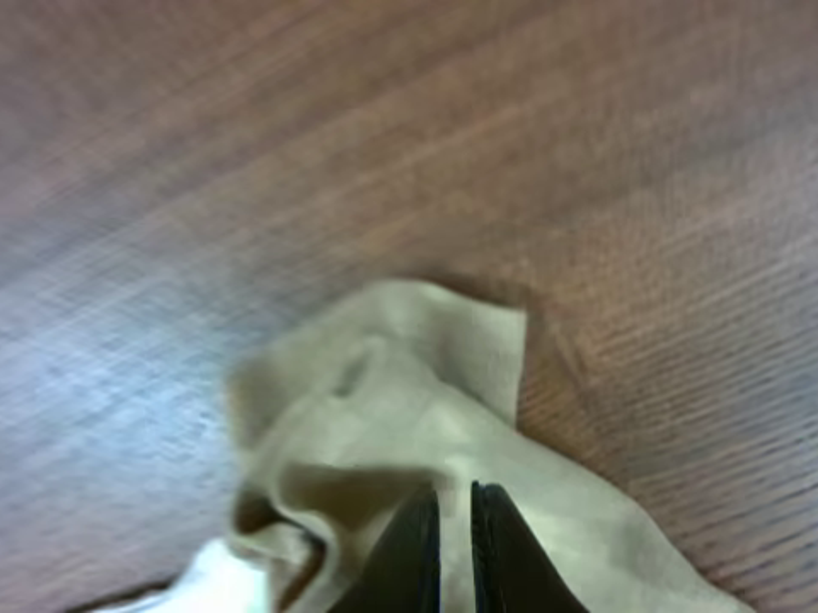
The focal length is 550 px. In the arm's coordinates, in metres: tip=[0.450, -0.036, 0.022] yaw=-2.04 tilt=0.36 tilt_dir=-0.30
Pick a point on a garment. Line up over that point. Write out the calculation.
Garment: at (375, 399)
Going straight down, the gripper lands at: (474, 450)
Gap right in the picture: about -0.022 m
Gap up in the picture: about 0.011 m
Picture right, in the arm's axes = (cos(yaw), sin(yaw)) = (cos(-2.04), sin(-2.04)) = (-0.452, -0.892)
Picture up, in the arm's axes = (-sin(yaw), cos(yaw)) = (0.892, -0.452)
Move = gap right * picture right + gap up * picture up = -0.022 * (-0.452, -0.892) + 0.011 * (0.892, -0.452) = (0.020, 0.015) m
New position = tip + move = (0.450, -0.036) + (0.020, 0.015) = (0.470, -0.021) m
Length of the move = sqrt(0.020^2 + 0.015^2) = 0.025 m
Lined up to begin with (within 0.02 m)? 0.025 >= 0.02, so no
